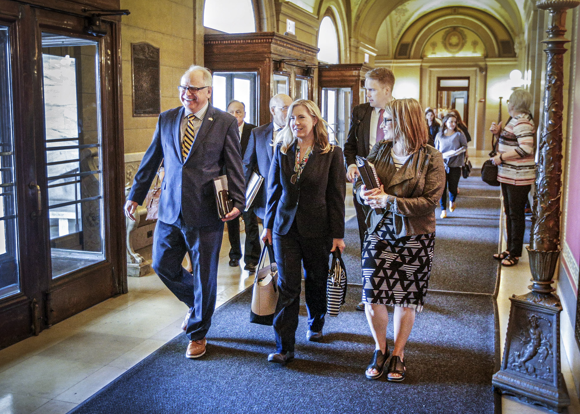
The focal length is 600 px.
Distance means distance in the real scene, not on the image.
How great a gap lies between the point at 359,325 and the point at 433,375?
3.14 feet

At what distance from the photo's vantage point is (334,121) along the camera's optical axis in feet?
41.3

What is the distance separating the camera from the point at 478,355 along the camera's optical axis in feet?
13.0

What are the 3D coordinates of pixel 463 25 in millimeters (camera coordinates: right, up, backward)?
(7554, 7897, -26058)

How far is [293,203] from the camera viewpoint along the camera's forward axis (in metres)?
3.73

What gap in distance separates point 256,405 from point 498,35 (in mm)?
25036

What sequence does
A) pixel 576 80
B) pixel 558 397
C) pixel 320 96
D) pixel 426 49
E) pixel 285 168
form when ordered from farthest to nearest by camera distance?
pixel 426 49, pixel 320 96, pixel 576 80, pixel 285 168, pixel 558 397

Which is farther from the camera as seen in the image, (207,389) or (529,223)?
(529,223)

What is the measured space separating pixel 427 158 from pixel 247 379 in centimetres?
167

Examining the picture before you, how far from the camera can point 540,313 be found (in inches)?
133

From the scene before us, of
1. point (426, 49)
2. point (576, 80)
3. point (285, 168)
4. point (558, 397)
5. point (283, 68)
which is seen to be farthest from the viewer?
point (426, 49)

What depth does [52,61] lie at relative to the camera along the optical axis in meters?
4.59

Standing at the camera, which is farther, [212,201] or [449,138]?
[449,138]

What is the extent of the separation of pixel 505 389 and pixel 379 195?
1317 mm

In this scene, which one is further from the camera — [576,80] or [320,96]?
[320,96]

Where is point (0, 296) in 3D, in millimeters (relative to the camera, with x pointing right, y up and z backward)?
(-1977, -609, -4095)

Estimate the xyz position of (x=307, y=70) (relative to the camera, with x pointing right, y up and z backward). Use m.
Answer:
(0.29, 2.23, -9.81)

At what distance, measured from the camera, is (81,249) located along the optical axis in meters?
5.00

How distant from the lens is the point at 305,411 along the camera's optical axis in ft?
10.4

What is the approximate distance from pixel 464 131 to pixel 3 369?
788cm

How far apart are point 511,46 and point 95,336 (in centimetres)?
2449

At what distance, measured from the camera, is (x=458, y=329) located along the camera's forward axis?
4469 millimetres

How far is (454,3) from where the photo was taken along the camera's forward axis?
24.6 meters
